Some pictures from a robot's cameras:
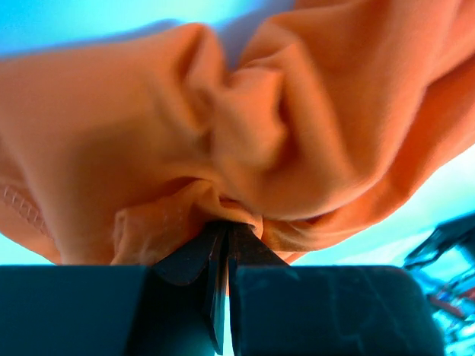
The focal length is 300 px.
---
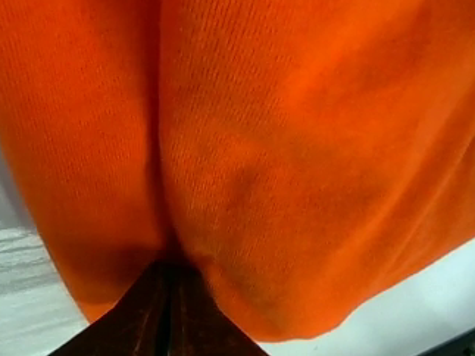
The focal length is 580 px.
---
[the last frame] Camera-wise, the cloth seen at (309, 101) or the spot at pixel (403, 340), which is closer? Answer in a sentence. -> Between the cloth seen at (309, 101) and the spot at pixel (403, 340), the one more in the foreground is the cloth seen at (309, 101).
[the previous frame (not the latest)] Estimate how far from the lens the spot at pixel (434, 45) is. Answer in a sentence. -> The distance from the camera to the spot at pixel (434, 45) is 11.1 centimeters.
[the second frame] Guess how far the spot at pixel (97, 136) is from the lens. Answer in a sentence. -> The distance from the camera to the spot at pixel (97, 136) is 10.1 centimeters.
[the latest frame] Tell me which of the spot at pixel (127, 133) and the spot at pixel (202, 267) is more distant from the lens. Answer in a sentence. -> Checking the spot at pixel (127, 133) against the spot at pixel (202, 267), the farther from the camera turns out to be the spot at pixel (202, 267).
